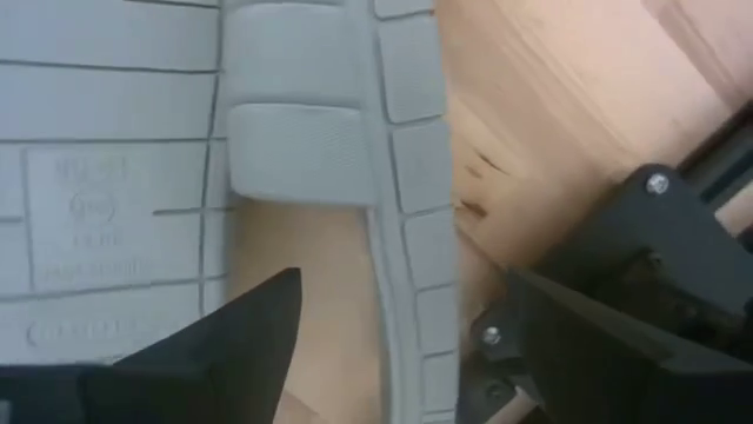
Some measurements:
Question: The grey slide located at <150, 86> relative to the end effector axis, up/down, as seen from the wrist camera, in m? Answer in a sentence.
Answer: I'd say 0.051 m up.

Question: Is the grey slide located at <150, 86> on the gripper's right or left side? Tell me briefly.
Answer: Left, I think.

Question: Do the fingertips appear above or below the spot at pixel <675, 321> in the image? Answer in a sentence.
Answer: The fingertips appear above the spot at pixel <675, 321> in the image.

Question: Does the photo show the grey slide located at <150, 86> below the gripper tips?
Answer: No.

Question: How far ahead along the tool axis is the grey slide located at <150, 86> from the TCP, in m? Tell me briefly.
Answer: Still 0.051 m.

